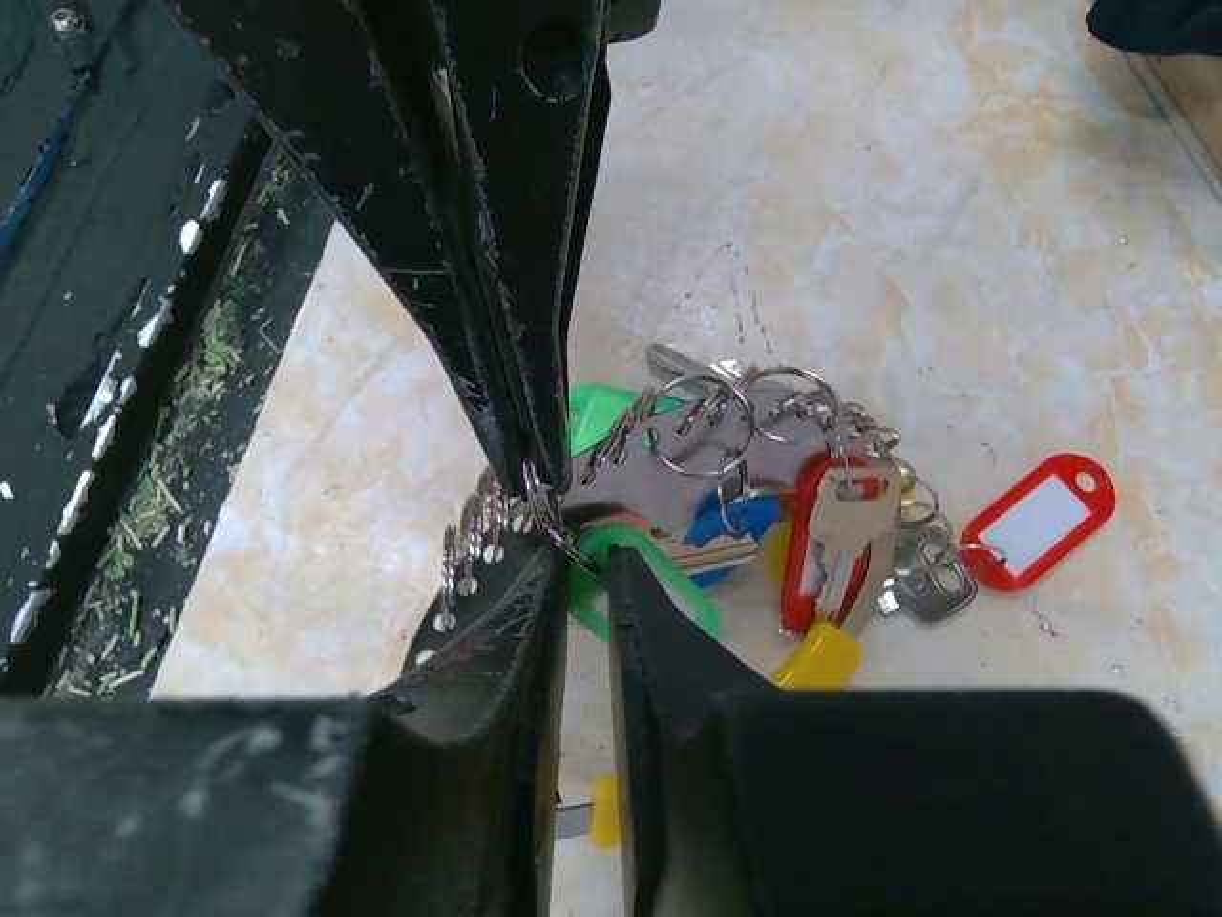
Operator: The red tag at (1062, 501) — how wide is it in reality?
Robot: 2.2 centimetres
